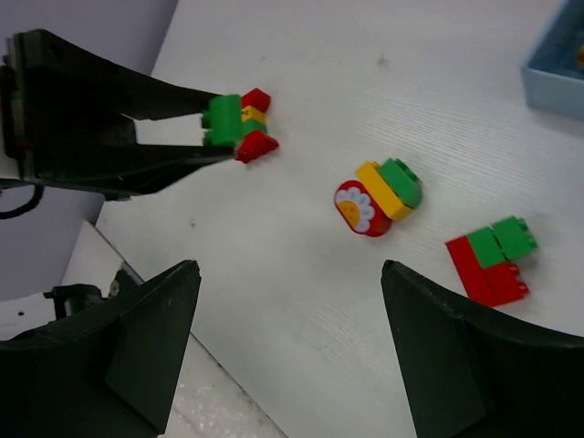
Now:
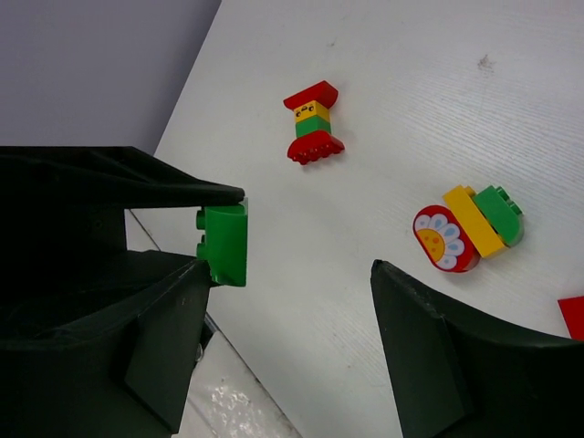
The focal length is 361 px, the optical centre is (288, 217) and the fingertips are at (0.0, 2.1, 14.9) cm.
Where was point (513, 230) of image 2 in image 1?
[411, 193]
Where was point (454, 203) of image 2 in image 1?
[364, 176]
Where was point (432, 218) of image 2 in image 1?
[348, 191]
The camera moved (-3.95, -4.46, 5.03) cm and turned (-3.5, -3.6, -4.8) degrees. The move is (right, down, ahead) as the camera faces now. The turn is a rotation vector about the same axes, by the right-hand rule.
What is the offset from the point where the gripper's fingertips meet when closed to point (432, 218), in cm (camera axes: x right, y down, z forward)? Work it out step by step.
Match in image 1: (348, 191)
Lens distortion: small
Without the rotation = (348, 191) rotated by (3.5, 3.6, 4.8) degrees = (375, 174)
Disparity in x = 375 - 432 = -57 px
Pixels from centre = 375 - 288 = 87 px
Depth = (focal length * move right - pixels from centre * move ahead) / disparity = (361 * (-3.95) - 87 * 5.03) / (-57) = (-1425.95 - 437.61) / (-57) = -1863.56 / (-57) = 32.7 cm
Right of the camera = (x - centre x) * depth / focal length = (432 - 288) * 32.7 / 361 = 13.0 cm
Down from the camera = (y - centre y) * depth / focal length = (218 - 217) * 32.7 / 361 = 0.1 cm
Offset = (right, down, depth) - fingertips = (13.0, 0.1, 32.7) - (0.0, 2.1, 14.9) = (13.0, -2.0, 17.8) cm
Between the fingers? no
